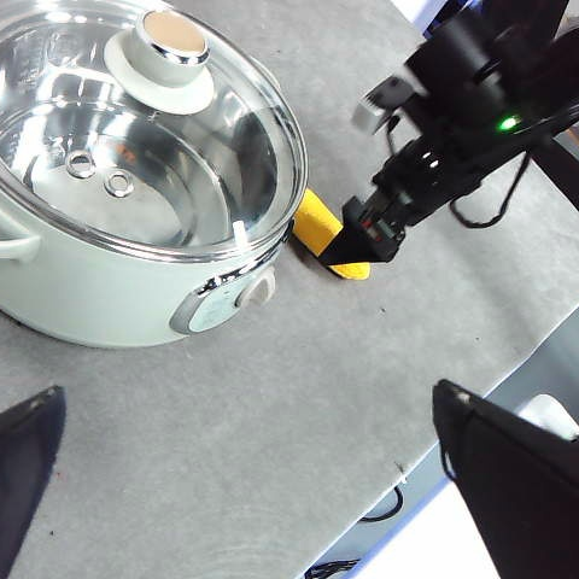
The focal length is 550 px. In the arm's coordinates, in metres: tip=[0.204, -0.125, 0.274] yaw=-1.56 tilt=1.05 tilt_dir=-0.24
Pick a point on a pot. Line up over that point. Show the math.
Pot: pixel (86, 284)
Where the gripper would land: below the image
Error right in the image: about -0.036 m
Error up in the image: about 0.138 m
Image right, in the arm's axes = (cos(yaw), sin(yaw)) = (cos(-1.56), sin(-1.56)) = (0.011, -1.000)
Image up, in the arm's axes = (-sin(yaw), cos(yaw)) = (1.000, 0.011)
Move = error right * image right + error up * image up = -0.036 * (0.011, -1.000) + 0.138 * (1.000, 0.011) = (0.138, 0.038) m
New position = tip + move = (0.204, -0.125) + (0.138, 0.038) = (0.342, -0.087) m
Distance to move = sqrt(0.138^2 + 0.038^2) = 0.143 m
Lined up to begin with (within 0.02 m)? 0.143 >= 0.02, so no
